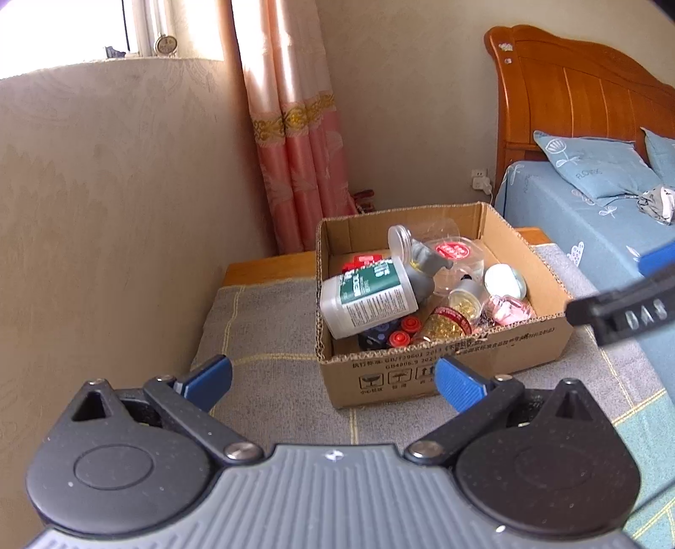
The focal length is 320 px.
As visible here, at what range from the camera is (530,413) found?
0.079 meters

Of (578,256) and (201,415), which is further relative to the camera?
(578,256)

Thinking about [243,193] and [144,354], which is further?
[243,193]

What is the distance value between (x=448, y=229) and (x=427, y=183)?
3.575 feet

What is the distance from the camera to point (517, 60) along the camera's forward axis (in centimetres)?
87.6

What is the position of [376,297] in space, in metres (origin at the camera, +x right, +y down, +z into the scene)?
(0.037, 0.011, 0.268)

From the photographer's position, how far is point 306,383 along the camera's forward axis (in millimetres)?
307

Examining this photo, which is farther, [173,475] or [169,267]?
[169,267]

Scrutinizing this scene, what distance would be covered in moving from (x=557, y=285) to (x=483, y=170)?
1277 millimetres

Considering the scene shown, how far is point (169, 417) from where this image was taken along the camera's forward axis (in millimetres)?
73

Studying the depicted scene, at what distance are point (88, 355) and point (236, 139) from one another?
0.545 meters

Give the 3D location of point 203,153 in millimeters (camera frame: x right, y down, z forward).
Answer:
(-212, -211, 448)

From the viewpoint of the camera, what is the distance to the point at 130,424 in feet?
0.198

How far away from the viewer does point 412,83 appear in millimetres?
1093

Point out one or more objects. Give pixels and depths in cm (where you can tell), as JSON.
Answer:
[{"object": "green label", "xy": [367, 293], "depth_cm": 27.0}, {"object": "red label", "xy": [454, 253]}, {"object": "grey mat", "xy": [262, 338], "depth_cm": 36.1}, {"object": "round pale green case", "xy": [504, 280], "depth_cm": 32.8}, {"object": "pink curtain", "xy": [295, 147], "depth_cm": 63.9}, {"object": "open cardboard box", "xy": [492, 357], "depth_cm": 24.9}]

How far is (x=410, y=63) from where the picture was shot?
1.039 meters

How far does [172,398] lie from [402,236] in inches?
13.72

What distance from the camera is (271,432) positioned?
265 mm
